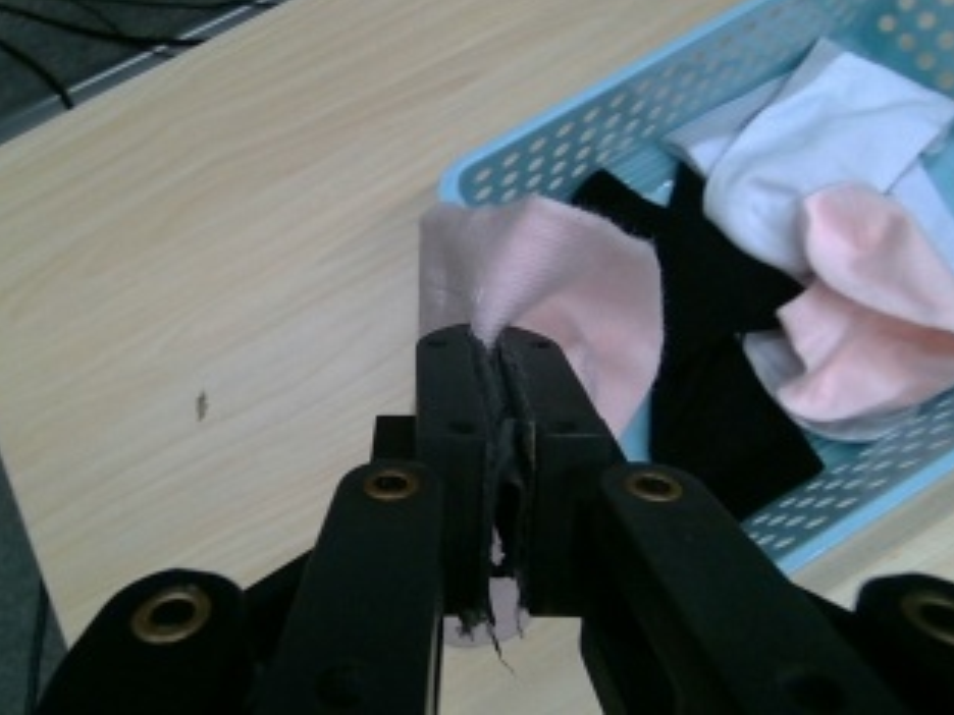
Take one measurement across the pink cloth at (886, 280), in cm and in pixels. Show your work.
Actual span: about 9.9 cm
Edge pixels: (882, 410), (889, 199)
Apparent span = sqrt((889 - 882)^2 + (410 - 199)^2) = 211 px
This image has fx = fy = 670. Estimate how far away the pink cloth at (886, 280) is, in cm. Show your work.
Distance from the camera = focal length * actual span / apparent span = 670 * 9.9 / 211 = 31.4 cm
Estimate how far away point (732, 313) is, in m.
0.334
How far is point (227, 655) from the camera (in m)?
0.054
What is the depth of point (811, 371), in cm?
30.9
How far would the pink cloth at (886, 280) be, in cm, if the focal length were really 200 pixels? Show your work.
Distance from the camera = focal length * actual span / apparent span = 200 * 9.9 / 211 = 9.4 cm
